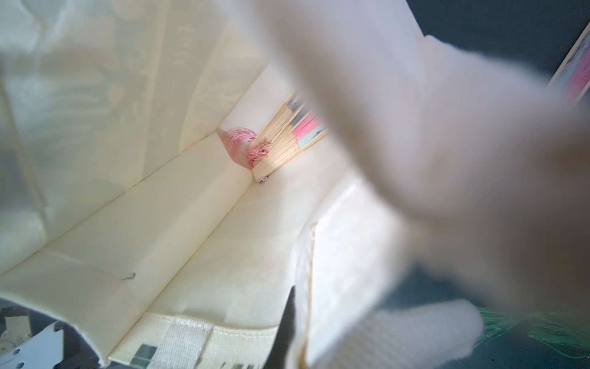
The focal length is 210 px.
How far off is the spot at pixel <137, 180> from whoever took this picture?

It's about 20.8 cm away.

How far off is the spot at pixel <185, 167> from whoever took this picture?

It's about 24.5 cm away.

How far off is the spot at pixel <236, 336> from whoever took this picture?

It's about 14.3 cm away.

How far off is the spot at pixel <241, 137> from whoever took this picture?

It's about 29.3 cm away.

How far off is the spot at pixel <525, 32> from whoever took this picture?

It's about 23.5 cm away.

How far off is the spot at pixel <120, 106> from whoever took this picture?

It's about 14.6 cm away.

